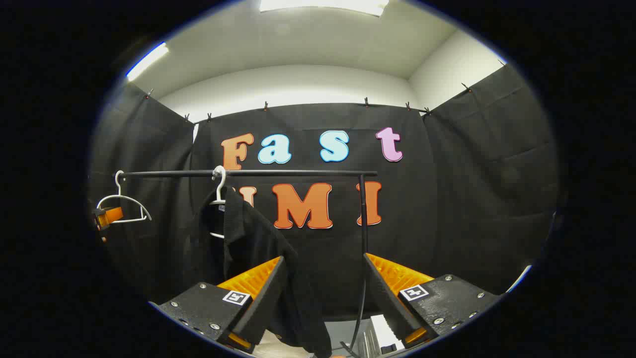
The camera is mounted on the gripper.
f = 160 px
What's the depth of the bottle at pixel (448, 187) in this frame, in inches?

No bottle in this image

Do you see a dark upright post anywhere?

Yes

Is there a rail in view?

Yes

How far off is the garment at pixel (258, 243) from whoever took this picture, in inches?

Around 11.2 in

